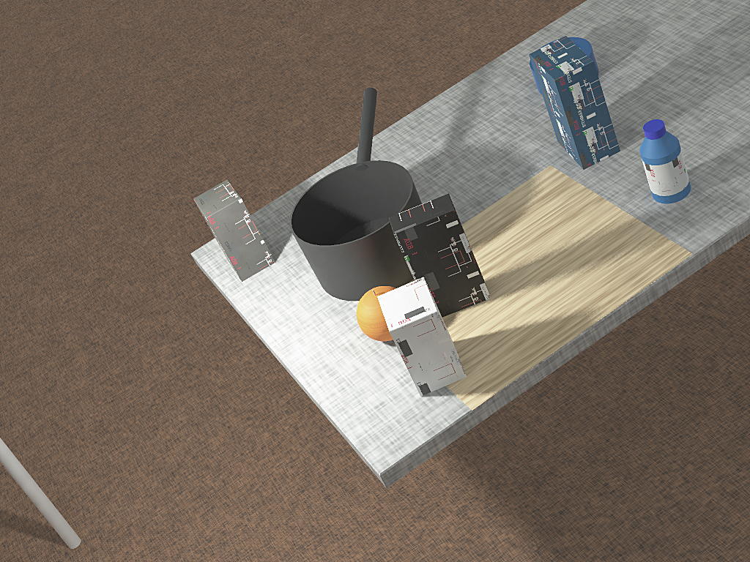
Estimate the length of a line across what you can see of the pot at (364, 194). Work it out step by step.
Actual span ≈ 19.9 cm
Edges: (290, 225), (410, 176)
Span in pixels = √((410 − 290)² + (225 − 176)²) = 130 px
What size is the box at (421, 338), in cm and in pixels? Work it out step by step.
Actual span ≈ 14.9 cm
Edges: (399, 287), (443, 386)
Span in pixels = √((443 − 399)² + (386 − 287)²) = 108 px
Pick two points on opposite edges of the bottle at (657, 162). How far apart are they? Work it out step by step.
Actual span ≈ 5.6 cm
Edges: (643, 166), (682, 156)
Span in pixels = √((682 − 643)² + (166 − 156)²) = 40 px
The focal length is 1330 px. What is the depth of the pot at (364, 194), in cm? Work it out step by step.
Distance from the camera = focal length × actual span ÷ span in pixels = 1330 × 19.9 ÷ 130 = 203.6 cm
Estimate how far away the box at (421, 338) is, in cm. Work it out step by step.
Distance from the camera = focal length × actual span ÷ span in pixels = 1330 × 14.9 ÷ 108 = 183.5 cm
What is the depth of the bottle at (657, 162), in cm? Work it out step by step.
Distance from the camera = focal length × actual span ÷ span in pixels = 1330 × 5.6 ÷ 40 = 186.2 cm
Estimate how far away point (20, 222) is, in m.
3.83
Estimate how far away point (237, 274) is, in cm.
215.8
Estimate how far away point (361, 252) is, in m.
1.95
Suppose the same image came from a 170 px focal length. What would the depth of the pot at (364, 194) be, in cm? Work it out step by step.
Distance from the camera = focal length × actual span ÷ span in pixels = 170 × 19.9 ÷ 130 = 26.0 cm
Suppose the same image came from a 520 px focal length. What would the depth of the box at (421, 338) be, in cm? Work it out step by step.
Distance from the camera = focal length × actual span ÷ span in pixels = 520 × 14.9 ÷ 108 = 71.7 cm
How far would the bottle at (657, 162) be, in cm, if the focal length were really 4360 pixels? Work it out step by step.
Distance from the camera = focal length × actual span ÷ span in pixels = 4360 × 5.6 ÷ 40 = 610.4 cm
